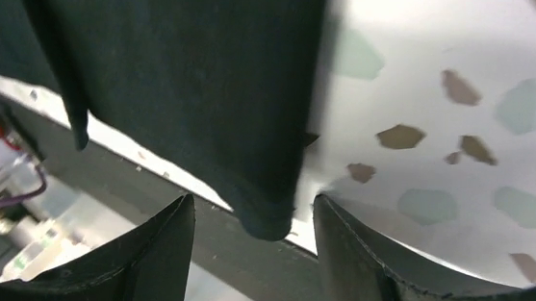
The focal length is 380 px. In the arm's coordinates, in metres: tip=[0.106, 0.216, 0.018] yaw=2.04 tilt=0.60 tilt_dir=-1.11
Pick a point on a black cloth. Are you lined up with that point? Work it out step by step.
Black cloth: pixel (174, 27)
Where the gripper would land if it went straight down: (262, 190)
Error right in the image ≈ -0.035 m
Error up in the image ≈ 0.059 m
Image right, in the arm's axes = (cos(yaw), sin(yaw)) = (cos(2.04), sin(2.04)) = (-0.452, 0.892)
Image up, in the arm's axes = (-sin(yaw), cos(yaw)) = (-0.892, -0.452)
Move = error right · image right + error up · image up = -0.035 · (-0.452, 0.892) + 0.059 · (-0.892, -0.452) = (-0.037, -0.058) m
Goal = tip + move = (0.106, 0.216) + (-0.037, -0.058) = (0.069, 0.158) m
Length of the move = √((-0.037)² + (-0.058)²) = 0.069 m
Lined up (within 0.02 m)? 0.069 ≥ 0.02, so no
